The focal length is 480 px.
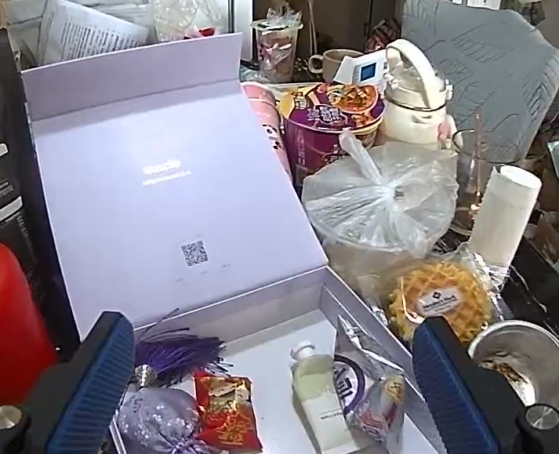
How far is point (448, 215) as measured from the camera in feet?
1.44

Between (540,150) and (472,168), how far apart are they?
1620 mm

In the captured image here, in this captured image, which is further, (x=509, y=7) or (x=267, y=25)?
(x=509, y=7)

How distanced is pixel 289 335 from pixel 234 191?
5.50 inches

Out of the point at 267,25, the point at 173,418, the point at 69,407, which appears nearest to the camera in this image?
the point at 69,407

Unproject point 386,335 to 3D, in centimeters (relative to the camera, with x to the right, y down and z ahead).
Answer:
(8.5, 8.7, 37.1)

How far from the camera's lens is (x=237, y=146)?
1.499 ft

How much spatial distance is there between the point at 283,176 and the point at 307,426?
22.8 cm

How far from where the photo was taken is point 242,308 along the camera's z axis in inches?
15.95

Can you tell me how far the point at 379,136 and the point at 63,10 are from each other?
0.43 meters

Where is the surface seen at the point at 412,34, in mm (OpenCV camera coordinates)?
(279, -393, 913)

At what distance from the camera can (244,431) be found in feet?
1.09

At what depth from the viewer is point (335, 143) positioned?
0.56 meters

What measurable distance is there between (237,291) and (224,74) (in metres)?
0.23

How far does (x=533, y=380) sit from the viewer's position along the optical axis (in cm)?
37.2

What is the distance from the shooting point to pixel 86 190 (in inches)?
15.63

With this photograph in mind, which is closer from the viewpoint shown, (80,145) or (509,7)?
(80,145)

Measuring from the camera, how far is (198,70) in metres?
0.47

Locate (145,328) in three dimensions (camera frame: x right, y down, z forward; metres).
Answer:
(-0.105, 0.081, 0.365)

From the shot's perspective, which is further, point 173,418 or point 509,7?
point 509,7

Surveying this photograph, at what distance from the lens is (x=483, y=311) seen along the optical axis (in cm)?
40.4

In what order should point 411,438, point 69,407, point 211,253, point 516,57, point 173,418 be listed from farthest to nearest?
point 516,57 > point 211,253 > point 411,438 > point 173,418 > point 69,407

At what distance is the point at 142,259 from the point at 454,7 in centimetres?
81.0
